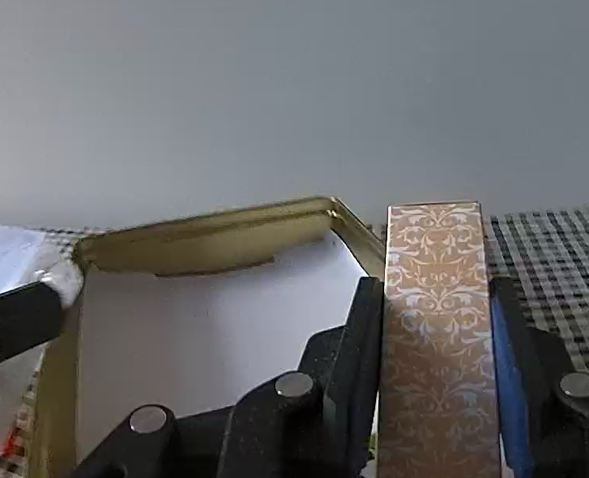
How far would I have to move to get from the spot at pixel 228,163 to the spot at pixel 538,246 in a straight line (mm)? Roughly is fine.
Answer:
271 mm.
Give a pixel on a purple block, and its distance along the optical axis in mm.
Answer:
I don't see the purple block anywhere in the frame.
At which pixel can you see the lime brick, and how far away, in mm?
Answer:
I don't see a lime brick.
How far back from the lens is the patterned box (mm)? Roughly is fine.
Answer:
98 mm.
